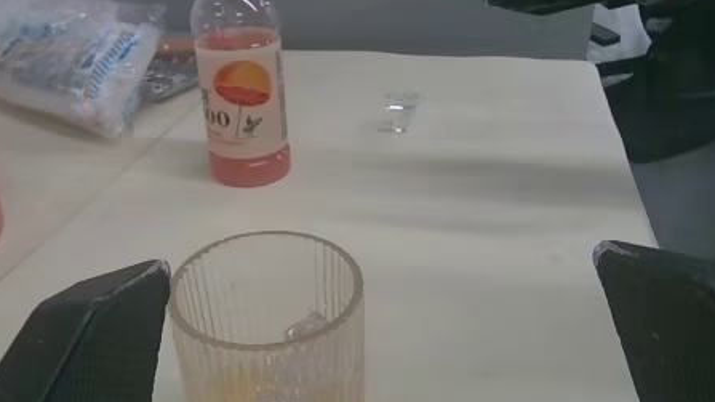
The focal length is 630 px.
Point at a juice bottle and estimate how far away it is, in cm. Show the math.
Location: (235, 26)
Endpoints: (195, 45), (279, 38)
Apparent size = sqrt((279 - 195)^2 + (45 - 38)^2) = 84 px
Real size ≈ 6.0 cm
Depth = focal length * real size / apparent size = 630 * 6.0 / 84 = 45.0 cm
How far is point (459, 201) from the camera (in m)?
0.45
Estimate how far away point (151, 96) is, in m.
0.62
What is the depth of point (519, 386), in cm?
29.5
